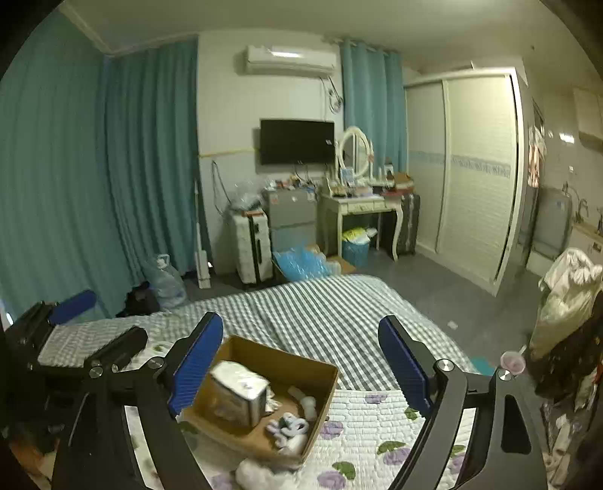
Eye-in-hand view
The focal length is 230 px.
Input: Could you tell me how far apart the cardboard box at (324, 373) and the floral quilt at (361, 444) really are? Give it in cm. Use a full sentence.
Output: distance from the cardboard box at (324, 373) to the floral quilt at (361, 444) is roughly 16.0 cm
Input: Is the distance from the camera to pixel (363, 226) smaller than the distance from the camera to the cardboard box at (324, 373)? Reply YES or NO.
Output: NO.
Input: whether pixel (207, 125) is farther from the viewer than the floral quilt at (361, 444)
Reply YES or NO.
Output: YES.
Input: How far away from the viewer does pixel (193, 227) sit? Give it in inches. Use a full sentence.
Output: The camera sees pixel (193, 227) at a depth of 78.4 in.
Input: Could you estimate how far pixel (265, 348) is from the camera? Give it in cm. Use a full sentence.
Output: In this image, the depth of pixel (265, 348) is roughly 39.6 cm.
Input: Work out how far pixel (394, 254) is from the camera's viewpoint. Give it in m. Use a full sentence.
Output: The range from the camera to pixel (394, 254) is 2.328 m.
